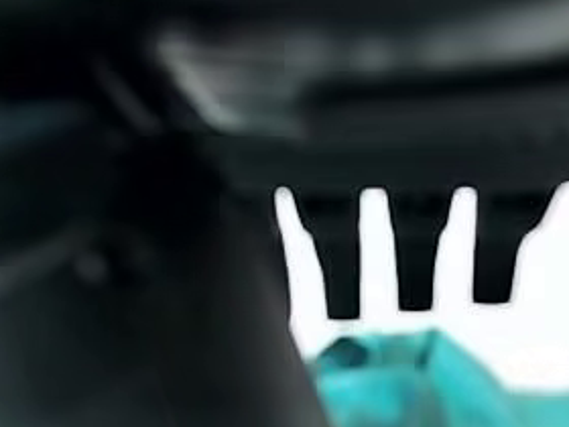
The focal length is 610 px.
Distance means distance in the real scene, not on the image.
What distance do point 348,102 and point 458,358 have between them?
22.6 cm

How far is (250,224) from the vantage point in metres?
0.068

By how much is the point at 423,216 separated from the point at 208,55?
0.058 metres

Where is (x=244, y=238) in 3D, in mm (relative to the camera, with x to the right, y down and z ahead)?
(-4, 3, 67)

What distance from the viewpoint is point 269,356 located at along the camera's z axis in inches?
2.63

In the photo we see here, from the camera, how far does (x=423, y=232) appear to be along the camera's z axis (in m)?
0.109

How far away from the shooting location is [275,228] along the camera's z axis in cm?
7.2

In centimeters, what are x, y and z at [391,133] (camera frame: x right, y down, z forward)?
(1.1, -0.8, 6.2)

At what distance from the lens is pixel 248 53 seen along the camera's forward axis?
0.187 feet

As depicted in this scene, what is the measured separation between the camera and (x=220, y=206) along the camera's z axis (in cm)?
6.5

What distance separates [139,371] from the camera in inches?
2.30

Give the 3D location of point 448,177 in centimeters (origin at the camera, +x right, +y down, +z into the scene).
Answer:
(1.9, -0.4, 7.0)

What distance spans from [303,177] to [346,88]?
0.014 m

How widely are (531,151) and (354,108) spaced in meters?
0.021

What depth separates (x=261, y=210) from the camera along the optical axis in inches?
2.74

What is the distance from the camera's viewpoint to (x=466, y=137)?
63mm
